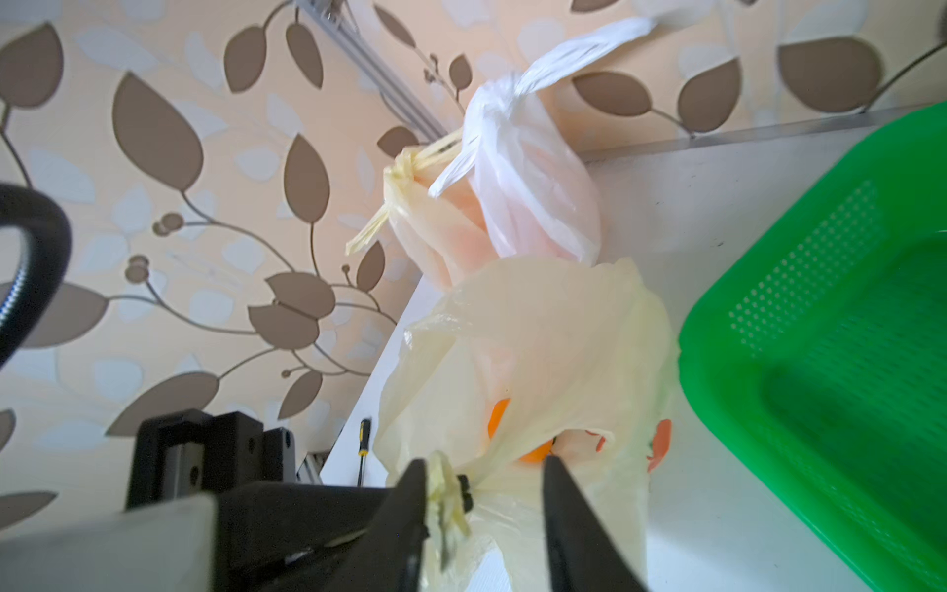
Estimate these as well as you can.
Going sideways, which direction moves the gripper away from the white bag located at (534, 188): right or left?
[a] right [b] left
b

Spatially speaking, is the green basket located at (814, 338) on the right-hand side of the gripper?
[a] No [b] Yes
b

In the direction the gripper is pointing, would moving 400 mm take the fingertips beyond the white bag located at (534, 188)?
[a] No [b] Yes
b

